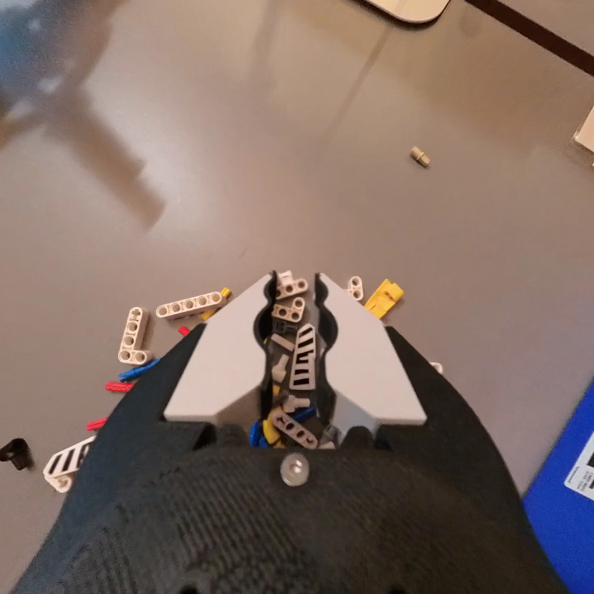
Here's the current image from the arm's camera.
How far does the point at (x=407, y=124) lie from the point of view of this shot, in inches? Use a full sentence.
Along the camera's viewing axis, the point at (x=407, y=124) is 7.4 inches out.
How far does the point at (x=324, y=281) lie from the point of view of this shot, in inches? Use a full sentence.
Along the camera's viewing axis, the point at (x=324, y=281) is 4.8 inches out.
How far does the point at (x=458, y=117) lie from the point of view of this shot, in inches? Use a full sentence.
Along the camera's viewing axis, the point at (x=458, y=117) is 7.5 inches out.
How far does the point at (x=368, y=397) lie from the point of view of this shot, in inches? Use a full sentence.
Along the camera's viewing axis, the point at (x=368, y=397) is 2.7 inches out.
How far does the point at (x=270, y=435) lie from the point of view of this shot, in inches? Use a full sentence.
Along the camera's viewing axis, the point at (x=270, y=435) is 5.4 inches out.
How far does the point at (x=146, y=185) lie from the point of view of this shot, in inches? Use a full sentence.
Along the camera's viewing axis, the point at (x=146, y=185) is 6.5 inches out.
